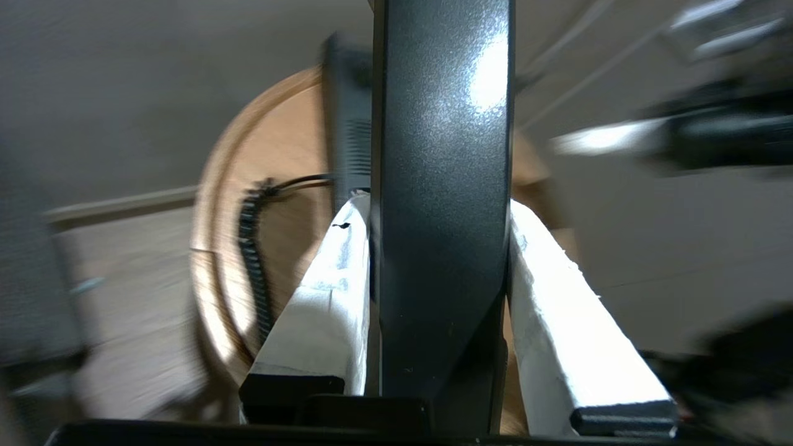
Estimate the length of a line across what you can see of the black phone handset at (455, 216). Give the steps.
Physical span ≈ 3.5 cm
Edge pixels: (373, 215), (506, 218)
Span in the image = sqrt((506 - 373)^2 + (218 - 215)^2) = 133 px
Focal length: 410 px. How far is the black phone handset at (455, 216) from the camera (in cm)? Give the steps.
Depth = focal length * physical span / span in the image = 410 * 3.5 / 133 = 10.8 cm
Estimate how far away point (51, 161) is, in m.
0.531
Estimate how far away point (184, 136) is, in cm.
59.7
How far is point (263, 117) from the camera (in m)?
0.378
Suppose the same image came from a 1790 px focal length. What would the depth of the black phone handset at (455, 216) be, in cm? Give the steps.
Depth = focal length * physical span / span in the image = 1790 * 3.5 / 133 = 47.1 cm
